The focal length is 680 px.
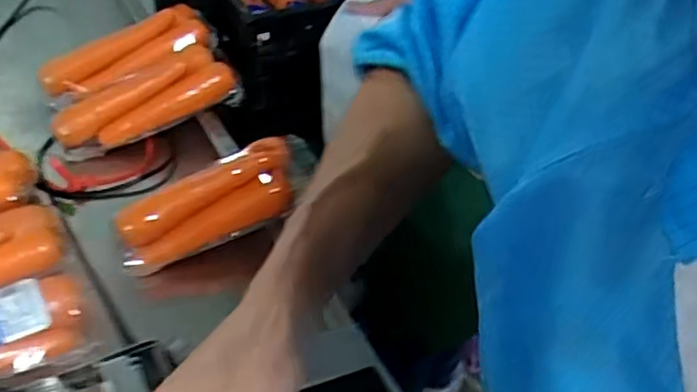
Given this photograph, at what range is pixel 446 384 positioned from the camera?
1.48 m

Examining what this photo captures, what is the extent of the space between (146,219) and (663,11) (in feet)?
1.83

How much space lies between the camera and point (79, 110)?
0.79m

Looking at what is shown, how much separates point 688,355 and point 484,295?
0.391 feet

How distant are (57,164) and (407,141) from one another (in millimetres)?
517

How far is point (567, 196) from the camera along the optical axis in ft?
0.85

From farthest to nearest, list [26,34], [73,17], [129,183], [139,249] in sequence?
[73,17]
[26,34]
[129,183]
[139,249]

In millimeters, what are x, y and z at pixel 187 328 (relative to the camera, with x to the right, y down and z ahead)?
(-159, 130, 663)

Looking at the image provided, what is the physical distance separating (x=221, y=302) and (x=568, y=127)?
0.51 meters

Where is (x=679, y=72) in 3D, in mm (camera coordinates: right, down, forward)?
(109, -41, 223)

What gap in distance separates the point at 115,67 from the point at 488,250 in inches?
26.46

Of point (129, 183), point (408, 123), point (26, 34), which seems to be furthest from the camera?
point (26, 34)

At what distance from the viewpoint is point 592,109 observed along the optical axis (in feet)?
0.81

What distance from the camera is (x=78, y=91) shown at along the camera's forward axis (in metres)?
0.83

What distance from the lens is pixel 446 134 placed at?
1.224 ft

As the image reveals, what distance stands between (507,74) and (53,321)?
1.551 ft

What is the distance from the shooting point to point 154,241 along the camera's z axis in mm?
688

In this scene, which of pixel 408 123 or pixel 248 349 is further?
pixel 408 123

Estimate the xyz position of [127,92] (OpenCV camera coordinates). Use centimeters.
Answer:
(-26.3, -12.3, 80.1)

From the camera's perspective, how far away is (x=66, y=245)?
689 millimetres

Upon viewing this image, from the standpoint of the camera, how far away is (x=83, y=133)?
0.79 metres

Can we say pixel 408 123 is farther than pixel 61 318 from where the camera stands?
No
